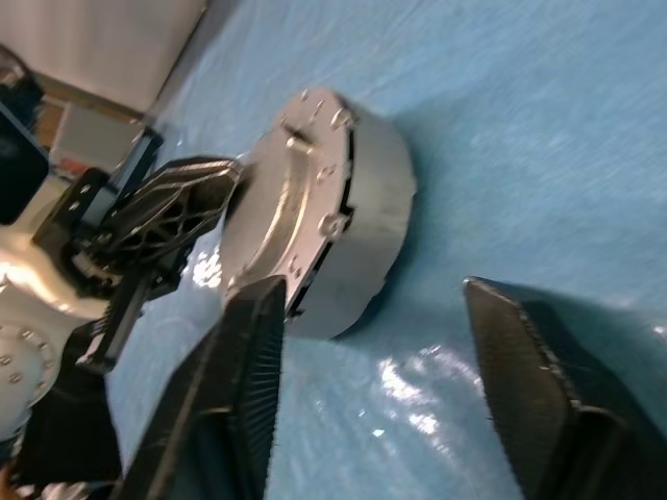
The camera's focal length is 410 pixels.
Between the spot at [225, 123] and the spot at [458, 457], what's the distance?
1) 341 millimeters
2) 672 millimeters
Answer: 1)
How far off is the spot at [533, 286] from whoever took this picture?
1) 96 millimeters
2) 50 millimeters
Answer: 1)
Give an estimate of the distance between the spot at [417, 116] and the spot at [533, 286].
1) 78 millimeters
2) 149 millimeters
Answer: 1)
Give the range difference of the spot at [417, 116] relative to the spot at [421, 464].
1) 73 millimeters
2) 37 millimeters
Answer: 2)
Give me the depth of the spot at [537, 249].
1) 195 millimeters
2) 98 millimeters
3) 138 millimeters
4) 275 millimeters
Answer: 2)
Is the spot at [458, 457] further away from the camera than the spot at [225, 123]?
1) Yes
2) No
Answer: 2)
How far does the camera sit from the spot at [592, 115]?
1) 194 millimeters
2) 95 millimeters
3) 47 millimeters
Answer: 2)
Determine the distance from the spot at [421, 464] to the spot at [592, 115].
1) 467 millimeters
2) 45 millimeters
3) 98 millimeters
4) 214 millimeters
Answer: 3)
